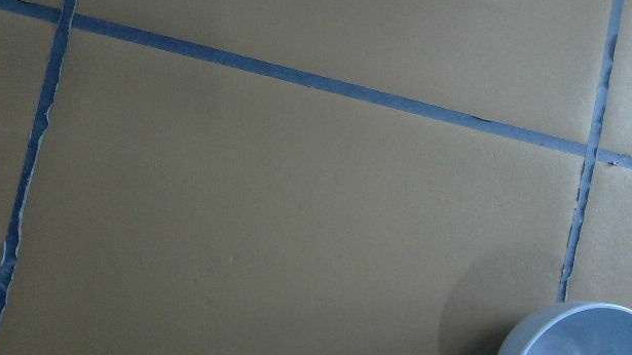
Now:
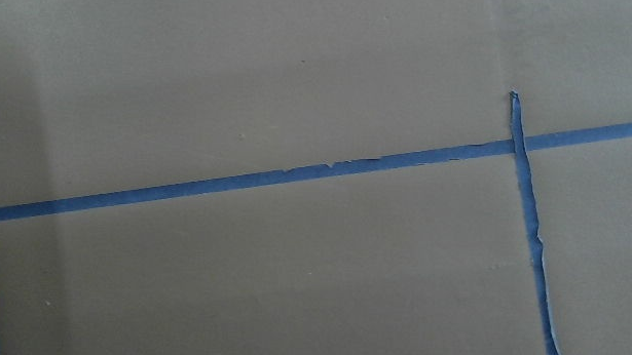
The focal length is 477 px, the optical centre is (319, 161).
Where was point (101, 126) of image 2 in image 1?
out of view
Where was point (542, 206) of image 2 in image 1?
[63, 87]
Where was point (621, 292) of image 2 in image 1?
[108, 197]
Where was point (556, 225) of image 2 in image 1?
[70, 110]
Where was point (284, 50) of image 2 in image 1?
out of view
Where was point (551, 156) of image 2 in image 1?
[93, 42]
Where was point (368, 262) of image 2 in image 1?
out of view
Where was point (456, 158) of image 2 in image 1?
out of view
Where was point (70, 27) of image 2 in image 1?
out of view
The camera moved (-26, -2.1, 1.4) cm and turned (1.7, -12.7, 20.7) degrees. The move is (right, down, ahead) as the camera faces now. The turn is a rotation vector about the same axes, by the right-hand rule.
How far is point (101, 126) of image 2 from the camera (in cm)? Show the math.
In image 1: out of view, so can't triangulate
Depth by eye ≈ 35.8 cm
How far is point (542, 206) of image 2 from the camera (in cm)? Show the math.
In image 1: (63, 87)
Lens distortion: small
Corrected for the turn = (63, 87) rotated by (-1.7, 12.7, -20.7) degrees = (179, 176)
Parallax in x = 179 − 542 = -363 px
Pixels from centre = 179 − 319 = -140 px
Depth = (focal length × move right − pixels from centre × move ahead) / parallax = (477 × (-26) − (-140) × 1.4) / (-363) = (-12402 − (-196)) / (-363) = -12206 / (-363) = 33.6 cm
